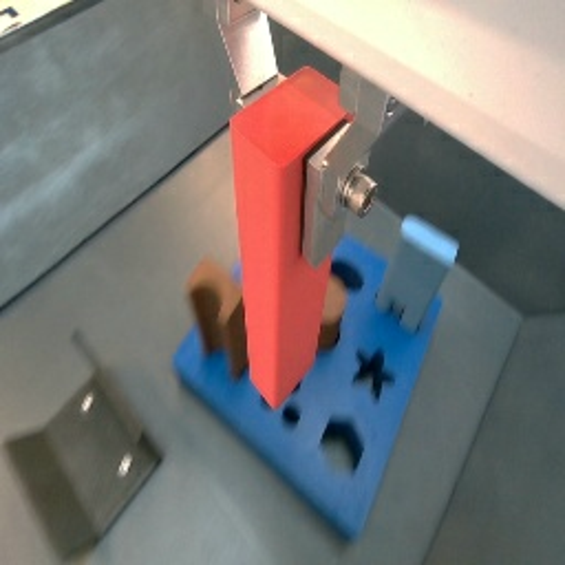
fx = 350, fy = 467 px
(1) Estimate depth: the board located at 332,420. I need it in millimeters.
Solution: approximately 357 millimeters
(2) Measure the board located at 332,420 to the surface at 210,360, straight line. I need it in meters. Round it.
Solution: approximately 0.14 meters
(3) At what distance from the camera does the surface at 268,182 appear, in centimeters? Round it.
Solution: approximately 12 centimeters
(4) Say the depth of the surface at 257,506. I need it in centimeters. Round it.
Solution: approximately 36 centimeters
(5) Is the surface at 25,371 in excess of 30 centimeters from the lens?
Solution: yes
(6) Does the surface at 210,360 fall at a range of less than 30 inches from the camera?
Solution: yes
